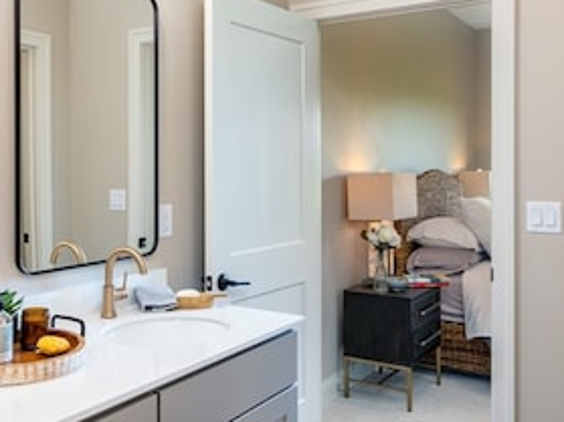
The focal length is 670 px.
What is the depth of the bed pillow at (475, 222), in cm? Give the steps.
Opposite edges: (485, 198), (488, 255)
Actual size ≈ 39.9 cm
Apparent size = √((488 - 485)² + (255 - 198)²) = 57 px
Depth = focal length · actual size / apparent size = 670 · 39.9 / 57 = 469.0 cm
